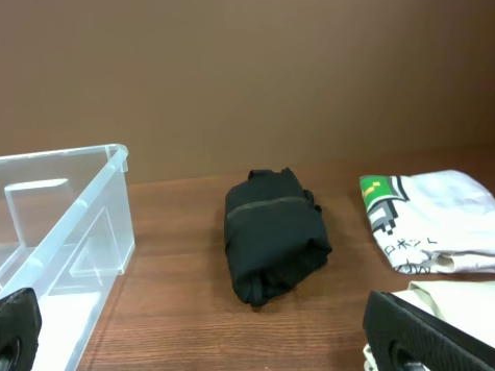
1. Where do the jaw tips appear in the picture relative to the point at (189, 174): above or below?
Below.
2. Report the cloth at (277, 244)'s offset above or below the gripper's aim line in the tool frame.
Down 115 mm.
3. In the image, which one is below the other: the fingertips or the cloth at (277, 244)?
The fingertips.
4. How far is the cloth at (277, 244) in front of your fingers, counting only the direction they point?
196 mm.
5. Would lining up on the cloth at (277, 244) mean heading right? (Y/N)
Y.
